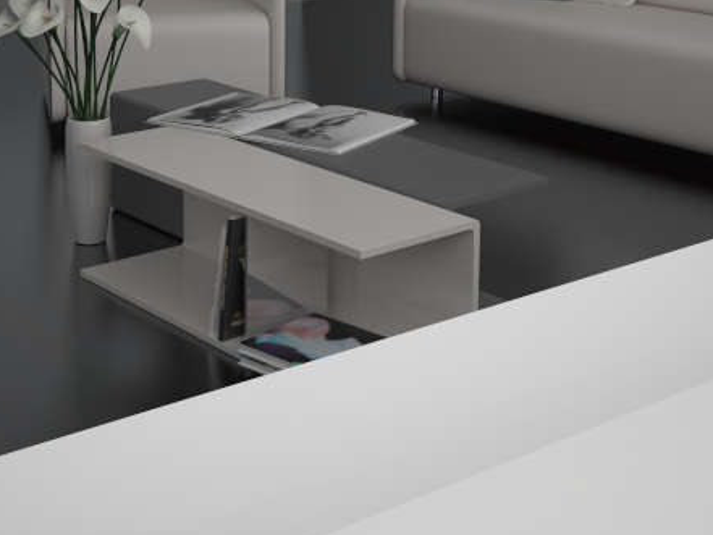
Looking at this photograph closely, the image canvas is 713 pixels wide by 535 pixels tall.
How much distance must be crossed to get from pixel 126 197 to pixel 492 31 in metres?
1.53

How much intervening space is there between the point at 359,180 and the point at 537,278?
58 cm

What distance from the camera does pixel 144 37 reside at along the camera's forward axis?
3.26 meters

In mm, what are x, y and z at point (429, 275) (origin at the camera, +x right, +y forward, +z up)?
(142, 2836, -13)

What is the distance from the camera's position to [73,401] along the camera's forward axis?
8.87 feet

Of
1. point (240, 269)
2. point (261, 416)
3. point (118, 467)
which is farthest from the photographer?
point (240, 269)

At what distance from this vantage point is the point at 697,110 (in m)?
4.14

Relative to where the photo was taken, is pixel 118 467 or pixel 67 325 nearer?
pixel 118 467

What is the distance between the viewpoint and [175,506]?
0.54 meters

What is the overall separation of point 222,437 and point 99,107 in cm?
400

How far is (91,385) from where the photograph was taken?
277 cm

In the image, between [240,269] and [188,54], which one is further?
[188,54]

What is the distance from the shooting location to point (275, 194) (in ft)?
9.34

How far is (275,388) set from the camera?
24.8 inches

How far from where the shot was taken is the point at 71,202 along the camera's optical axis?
3.49 m

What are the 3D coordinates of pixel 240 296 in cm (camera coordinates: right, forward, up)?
(-23, 291, -5)

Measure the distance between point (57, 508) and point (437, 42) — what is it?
4454 mm

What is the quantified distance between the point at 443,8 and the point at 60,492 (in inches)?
174

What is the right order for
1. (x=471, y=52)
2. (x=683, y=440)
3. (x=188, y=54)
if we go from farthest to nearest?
1. (x=471, y=52)
2. (x=188, y=54)
3. (x=683, y=440)

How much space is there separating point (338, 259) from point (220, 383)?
1.35 ft

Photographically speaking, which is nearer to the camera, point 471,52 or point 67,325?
point 67,325

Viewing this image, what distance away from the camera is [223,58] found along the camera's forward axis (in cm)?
452

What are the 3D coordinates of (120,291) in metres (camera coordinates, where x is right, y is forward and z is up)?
(-0.52, 3.19, -0.05)
